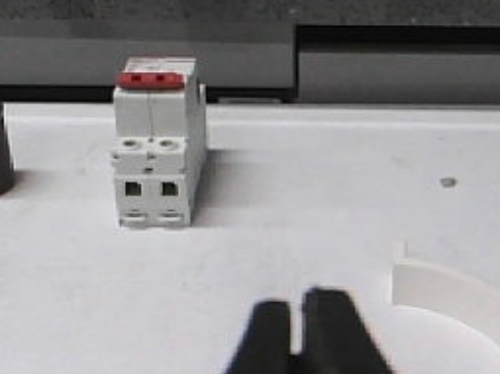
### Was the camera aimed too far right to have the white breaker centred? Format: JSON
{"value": "yes"}

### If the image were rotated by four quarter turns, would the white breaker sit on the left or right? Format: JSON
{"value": "left"}

